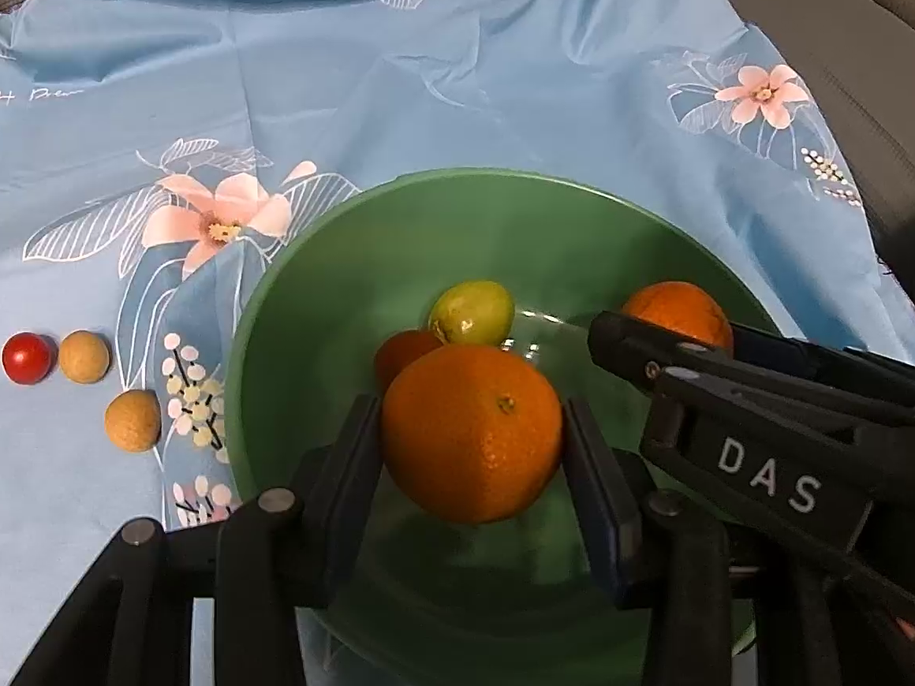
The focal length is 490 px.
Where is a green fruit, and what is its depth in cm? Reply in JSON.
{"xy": [474, 311], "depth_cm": 21.7}
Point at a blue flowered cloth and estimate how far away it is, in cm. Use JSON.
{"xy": [106, 158], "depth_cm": 26.7}
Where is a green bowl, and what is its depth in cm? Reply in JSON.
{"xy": [491, 617], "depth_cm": 15.0}
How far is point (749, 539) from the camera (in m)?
0.066
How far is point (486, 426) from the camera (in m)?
0.099
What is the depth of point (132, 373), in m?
0.182
